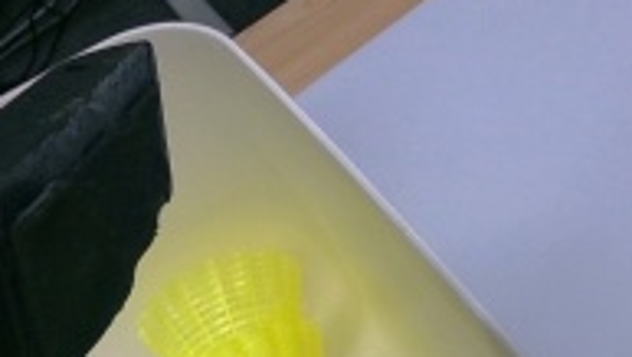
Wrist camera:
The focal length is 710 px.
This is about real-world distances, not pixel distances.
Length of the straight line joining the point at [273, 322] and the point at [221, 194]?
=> 4.9 cm
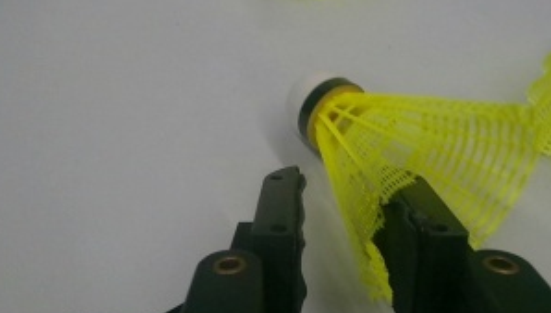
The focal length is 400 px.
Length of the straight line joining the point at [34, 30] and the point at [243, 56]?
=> 10.1 cm
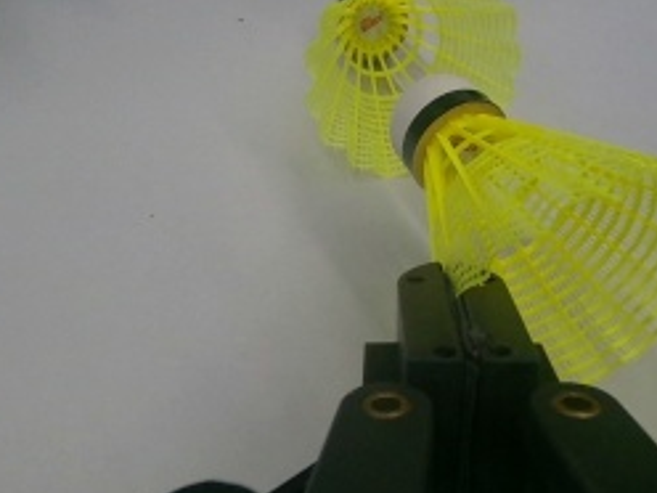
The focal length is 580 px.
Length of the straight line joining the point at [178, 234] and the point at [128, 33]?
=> 9.9 cm
